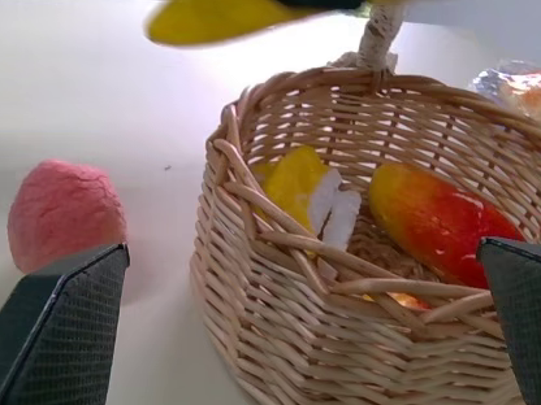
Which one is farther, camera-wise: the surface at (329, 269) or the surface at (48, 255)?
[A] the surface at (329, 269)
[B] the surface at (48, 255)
B

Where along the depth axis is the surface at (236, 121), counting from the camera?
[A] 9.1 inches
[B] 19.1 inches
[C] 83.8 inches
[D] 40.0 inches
A

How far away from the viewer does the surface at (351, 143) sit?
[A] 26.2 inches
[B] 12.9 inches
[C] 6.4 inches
B

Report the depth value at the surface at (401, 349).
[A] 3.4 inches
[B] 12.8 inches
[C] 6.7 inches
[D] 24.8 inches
C

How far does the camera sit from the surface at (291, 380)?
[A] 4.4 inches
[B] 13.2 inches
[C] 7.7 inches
C

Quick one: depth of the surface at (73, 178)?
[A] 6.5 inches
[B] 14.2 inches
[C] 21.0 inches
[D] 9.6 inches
D

